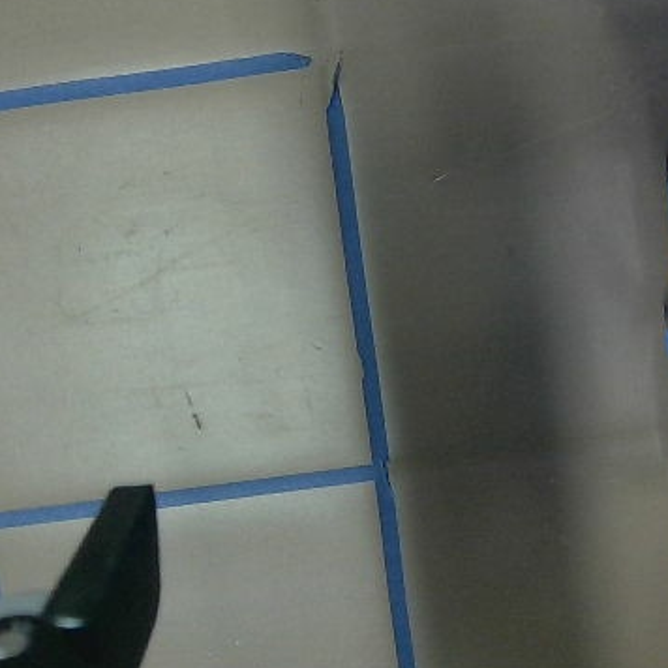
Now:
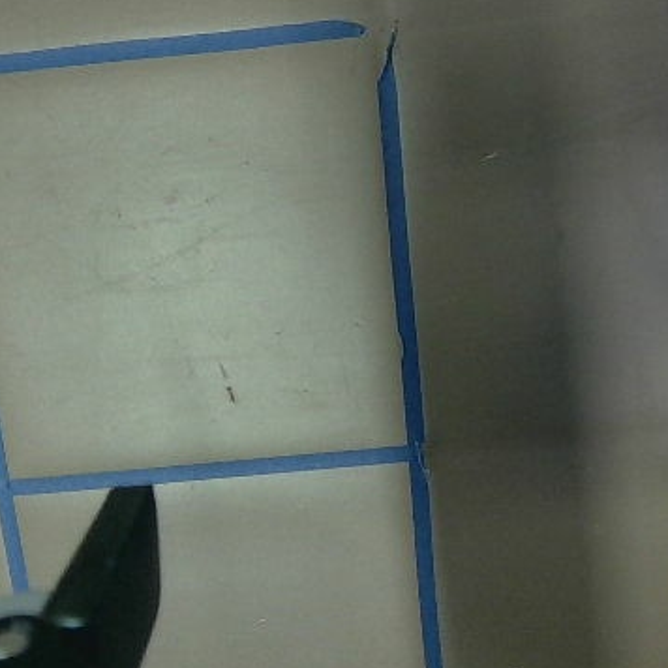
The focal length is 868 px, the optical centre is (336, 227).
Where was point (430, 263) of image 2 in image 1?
[386, 284]
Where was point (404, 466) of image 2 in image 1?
[370, 485]
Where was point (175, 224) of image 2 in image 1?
[135, 256]
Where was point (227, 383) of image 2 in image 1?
[193, 410]
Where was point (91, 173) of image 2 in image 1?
[50, 210]
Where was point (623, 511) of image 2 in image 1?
[588, 520]
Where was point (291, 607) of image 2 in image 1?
[266, 629]
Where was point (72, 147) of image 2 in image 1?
[31, 185]
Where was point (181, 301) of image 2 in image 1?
[144, 331]
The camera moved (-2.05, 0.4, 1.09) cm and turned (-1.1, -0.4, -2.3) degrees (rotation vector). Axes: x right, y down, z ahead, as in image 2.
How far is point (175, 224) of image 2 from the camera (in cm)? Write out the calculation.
Same point in image 1: (135, 256)
Lens distortion: small
Corrected for the turn = (135, 256) rotated by (1.1, 0.4, 2.3) degrees = (141, 231)
Parallax in x = 141 − 175 = -34 px
Pixels from centre = 141 − 336 = -195 px
Depth = (focal length × move right − pixels from centre × move ahead) ÷ parallax = (868 × (-2.05) − (-195) × 1.09) ÷ (-34) = (-1779.4 − (-212.55)) ÷ (-34) = -1566.85 ÷ (-34) = 46.1 cm
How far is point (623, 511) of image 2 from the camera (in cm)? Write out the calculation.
Same point in image 1: (588, 520)
Lens distortion: small
Corrected for the turn = (588, 520) rotated by (1.1, 0.4, 2.3) degrees = (581, 512)
Parallax in x = 581 − 623 = -42 px
Pixels from centre = 581 − 336 = 245 px
Depth = (focal length × move right − pixels from centre × move ahead) ÷ parallax = (868 × (-2.05) − 245 × 1.09) ÷ (-42) = (-1779.4 − 267.05) ÷ (-42) = -2046.45 ÷ (-42) = 48.7 cm
